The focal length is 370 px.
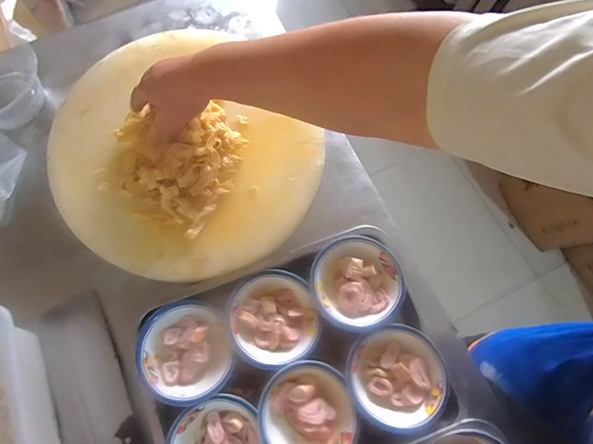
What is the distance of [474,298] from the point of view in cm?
146.4

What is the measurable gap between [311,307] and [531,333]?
0.366 metres

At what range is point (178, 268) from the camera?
48.0cm

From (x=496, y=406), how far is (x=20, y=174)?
31.17 inches

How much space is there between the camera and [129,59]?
0.570 meters

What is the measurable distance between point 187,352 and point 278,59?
0.382 metres

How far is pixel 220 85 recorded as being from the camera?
37.9cm

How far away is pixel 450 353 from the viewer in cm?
54.5

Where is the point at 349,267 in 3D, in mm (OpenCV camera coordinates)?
(74, 65, 529)

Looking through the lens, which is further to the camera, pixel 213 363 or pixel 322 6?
pixel 322 6

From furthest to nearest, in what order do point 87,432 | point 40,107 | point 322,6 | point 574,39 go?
1. point 322,6
2. point 40,107
3. point 87,432
4. point 574,39

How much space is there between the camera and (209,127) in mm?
499

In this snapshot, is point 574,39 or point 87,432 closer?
point 574,39

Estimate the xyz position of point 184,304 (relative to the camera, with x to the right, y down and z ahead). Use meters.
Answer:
(-0.158, 0.115, 0.500)

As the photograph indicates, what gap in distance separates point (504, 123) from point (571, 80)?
1.41 inches

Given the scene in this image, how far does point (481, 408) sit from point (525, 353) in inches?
4.44

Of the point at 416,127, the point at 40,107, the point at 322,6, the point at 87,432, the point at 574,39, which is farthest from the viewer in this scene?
the point at 322,6

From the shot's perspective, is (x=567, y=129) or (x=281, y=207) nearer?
(x=567, y=129)

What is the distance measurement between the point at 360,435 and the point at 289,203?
0.311 metres

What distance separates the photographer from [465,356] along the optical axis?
0.542 metres

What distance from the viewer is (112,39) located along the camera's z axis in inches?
25.26

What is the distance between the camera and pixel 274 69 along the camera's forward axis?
33.6 centimetres

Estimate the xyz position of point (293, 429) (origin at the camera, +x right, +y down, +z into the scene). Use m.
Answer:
(-0.005, 0.270, 0.477)
